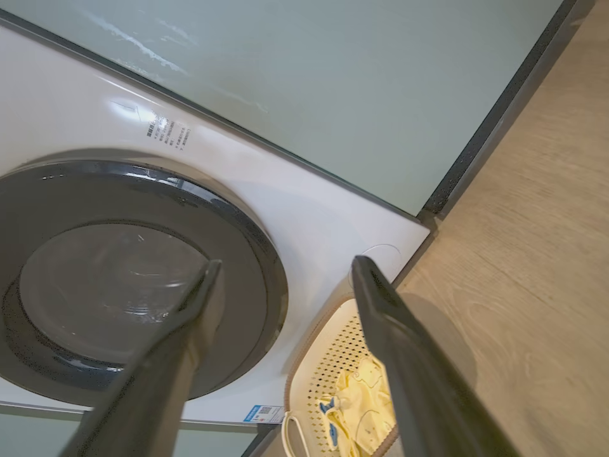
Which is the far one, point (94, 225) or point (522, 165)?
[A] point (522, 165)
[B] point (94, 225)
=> [A]
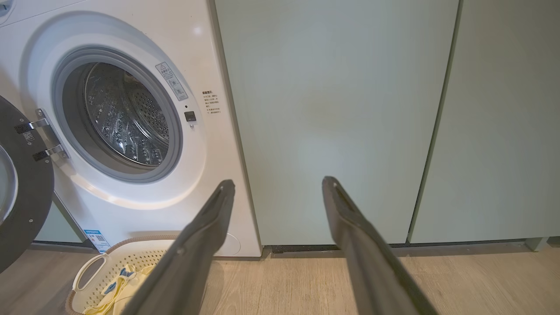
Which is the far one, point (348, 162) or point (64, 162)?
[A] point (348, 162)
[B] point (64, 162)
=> [B]
